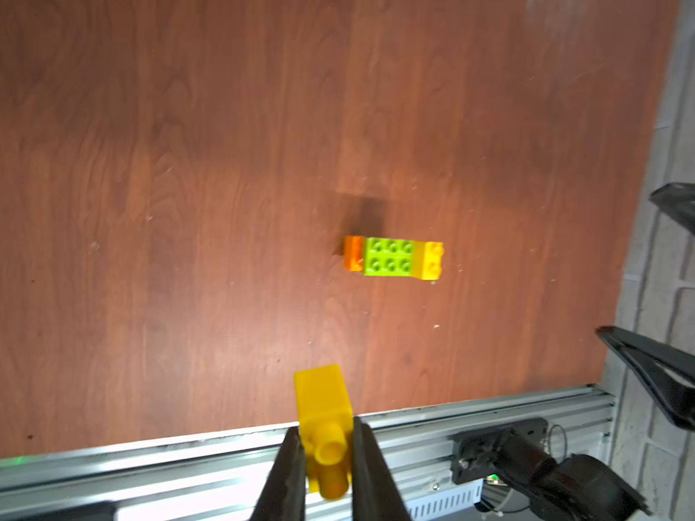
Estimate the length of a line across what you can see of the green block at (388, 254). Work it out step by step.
True size ~ 3.3 cm
Opposite edges: (387, 275), (389, 239)
Apparent size = sqrt((389 - 387)**2 + (275 - 239)**2) = 36 px
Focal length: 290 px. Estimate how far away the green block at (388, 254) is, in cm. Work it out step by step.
Depth = focal length * true size / apparent size = 290 * 3.3 / 36 = 26.6 cm
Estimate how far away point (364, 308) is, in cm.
34.5
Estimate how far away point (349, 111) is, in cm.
30.7
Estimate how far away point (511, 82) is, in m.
0.378
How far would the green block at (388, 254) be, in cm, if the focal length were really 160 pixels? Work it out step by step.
Depth = focal length * true size / apparent size = 160 * 3.3 / 36 = 14.7 cm
